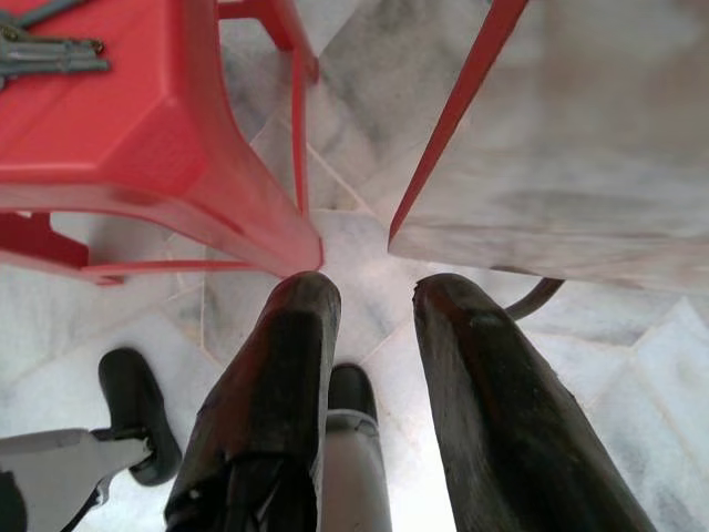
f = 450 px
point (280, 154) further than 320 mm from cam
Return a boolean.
true

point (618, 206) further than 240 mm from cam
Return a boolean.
false

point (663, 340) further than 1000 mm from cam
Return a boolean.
false

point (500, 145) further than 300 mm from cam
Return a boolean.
false

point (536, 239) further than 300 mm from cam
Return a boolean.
false

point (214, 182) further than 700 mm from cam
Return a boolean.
false

